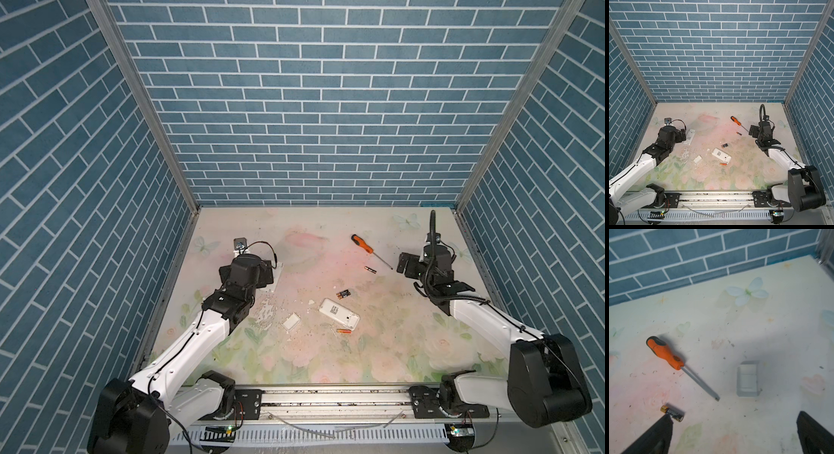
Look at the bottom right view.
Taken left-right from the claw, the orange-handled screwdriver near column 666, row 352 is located 13.2 centimetres left.
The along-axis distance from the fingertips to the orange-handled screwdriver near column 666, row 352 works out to 16.5 centimetres.
